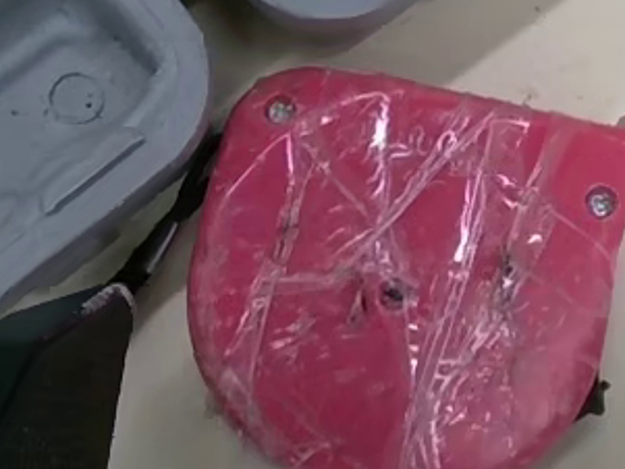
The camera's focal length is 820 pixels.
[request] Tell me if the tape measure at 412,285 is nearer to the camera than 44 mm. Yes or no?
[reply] No
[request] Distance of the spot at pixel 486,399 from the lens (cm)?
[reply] 11 cm
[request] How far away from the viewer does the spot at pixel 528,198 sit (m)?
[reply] 0.11 m
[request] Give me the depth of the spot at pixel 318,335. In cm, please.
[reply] 11 cm
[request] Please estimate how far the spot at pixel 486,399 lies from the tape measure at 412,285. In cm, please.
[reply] 2 cm
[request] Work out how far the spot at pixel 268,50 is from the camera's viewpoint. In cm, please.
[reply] 13 cm
